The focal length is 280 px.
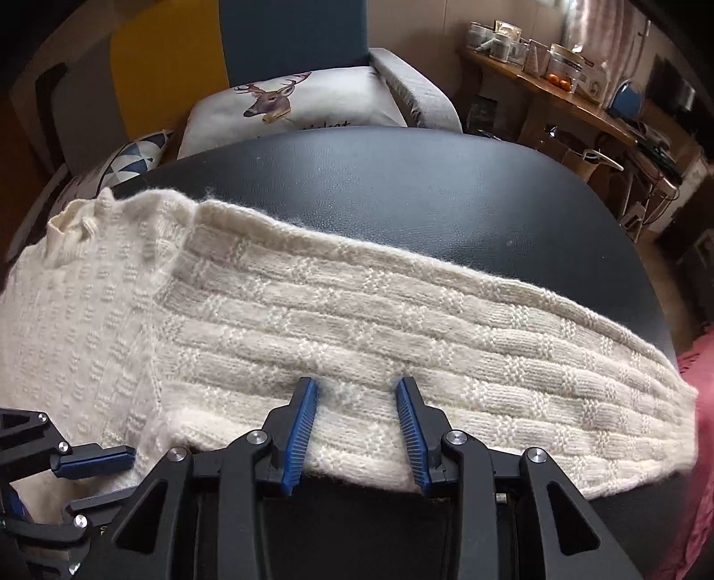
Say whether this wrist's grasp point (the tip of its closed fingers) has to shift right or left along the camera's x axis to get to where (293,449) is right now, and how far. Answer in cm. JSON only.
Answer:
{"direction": "left", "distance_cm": 2.0}

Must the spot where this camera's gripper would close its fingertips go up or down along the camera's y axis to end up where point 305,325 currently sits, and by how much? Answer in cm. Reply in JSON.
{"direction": "up", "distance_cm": 3.0}

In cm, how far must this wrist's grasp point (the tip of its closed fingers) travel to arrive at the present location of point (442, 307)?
5.8

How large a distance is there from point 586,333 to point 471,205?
124 millimetres

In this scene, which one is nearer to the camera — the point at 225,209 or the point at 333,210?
the point at 225,209

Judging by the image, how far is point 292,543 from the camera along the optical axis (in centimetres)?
9.1

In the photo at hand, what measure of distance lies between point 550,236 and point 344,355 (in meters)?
0.186

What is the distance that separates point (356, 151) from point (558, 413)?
248mm

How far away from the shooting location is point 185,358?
12.4 centimetres

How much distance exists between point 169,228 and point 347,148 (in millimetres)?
165

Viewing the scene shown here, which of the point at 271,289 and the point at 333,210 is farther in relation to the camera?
the point at 333,210

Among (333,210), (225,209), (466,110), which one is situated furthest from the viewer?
(466,110)

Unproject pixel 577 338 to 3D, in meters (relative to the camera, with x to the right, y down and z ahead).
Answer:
(0.130, 0.015, 0.122)

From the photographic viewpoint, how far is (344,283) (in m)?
0.141

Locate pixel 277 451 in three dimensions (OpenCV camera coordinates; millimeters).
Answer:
(-23, 41, 72)

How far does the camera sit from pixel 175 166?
9.04 inches

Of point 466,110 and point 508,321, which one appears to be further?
point 466,110

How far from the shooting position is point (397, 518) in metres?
0.097

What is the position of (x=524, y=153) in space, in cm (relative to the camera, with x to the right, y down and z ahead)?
(19.6, -18.5, 23.4)

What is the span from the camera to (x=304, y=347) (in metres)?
0.126

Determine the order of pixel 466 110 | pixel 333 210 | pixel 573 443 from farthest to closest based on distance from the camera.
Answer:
1. pixel 466 110
2. pixel 333 210
3. pixel 573 443

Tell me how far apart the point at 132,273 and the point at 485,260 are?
243mm

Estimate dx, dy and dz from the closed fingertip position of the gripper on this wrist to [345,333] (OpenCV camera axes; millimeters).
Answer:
(-6, -27, 1)

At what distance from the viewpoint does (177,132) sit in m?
0.550

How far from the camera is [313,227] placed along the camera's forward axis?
172mm

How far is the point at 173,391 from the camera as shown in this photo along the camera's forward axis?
115 mm

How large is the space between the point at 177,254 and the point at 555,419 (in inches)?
9.48
